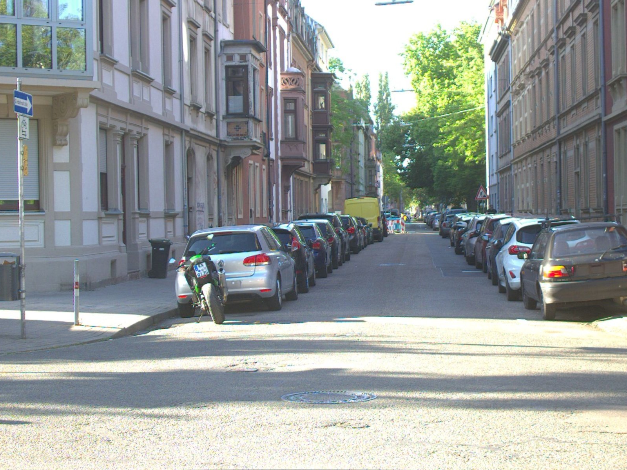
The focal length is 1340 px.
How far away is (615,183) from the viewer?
40.5m

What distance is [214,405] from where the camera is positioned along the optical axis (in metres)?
11.0

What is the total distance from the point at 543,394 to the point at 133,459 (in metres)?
4.21

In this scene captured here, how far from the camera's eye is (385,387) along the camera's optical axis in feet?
39.9

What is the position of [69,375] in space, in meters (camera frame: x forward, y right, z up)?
(13.86, -2.53, -1.44)

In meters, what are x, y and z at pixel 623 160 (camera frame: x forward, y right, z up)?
(37.76, 8.68, 2.07)

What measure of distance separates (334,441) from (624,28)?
30.0 m

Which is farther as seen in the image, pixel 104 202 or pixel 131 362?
pixel 104 202

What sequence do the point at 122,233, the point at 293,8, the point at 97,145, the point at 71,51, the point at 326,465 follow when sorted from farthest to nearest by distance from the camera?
the point at 293,8 → the point at 122,233 → the point at 97,145 → the point at 71,51 → the point at 326,465

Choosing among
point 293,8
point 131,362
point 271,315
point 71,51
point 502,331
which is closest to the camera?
point 131,362

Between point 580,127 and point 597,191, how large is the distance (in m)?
5.23

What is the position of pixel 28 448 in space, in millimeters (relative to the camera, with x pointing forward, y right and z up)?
(8909, -1899, -1410)

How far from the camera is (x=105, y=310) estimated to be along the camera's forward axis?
22.8 metres

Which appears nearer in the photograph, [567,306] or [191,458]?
[191,458]

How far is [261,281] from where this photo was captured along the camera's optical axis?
2207 cm

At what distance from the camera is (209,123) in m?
40.8

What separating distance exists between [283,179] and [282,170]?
2155mm

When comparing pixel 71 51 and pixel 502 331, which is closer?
pixel 502 331

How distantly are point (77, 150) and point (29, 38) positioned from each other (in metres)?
2.67

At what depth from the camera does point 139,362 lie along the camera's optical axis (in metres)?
15.4

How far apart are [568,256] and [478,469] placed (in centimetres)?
1166

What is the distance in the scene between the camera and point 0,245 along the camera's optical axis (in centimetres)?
2544

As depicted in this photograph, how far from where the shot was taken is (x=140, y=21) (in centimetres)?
3122
